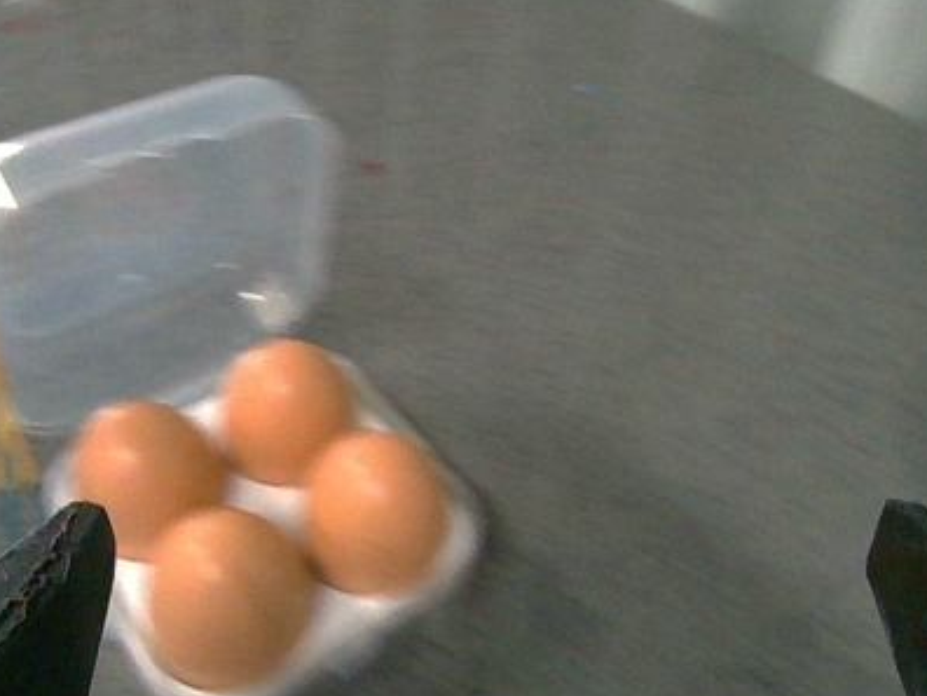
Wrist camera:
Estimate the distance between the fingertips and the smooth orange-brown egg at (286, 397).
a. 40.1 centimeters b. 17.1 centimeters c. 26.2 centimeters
b. 17.1 centimeters

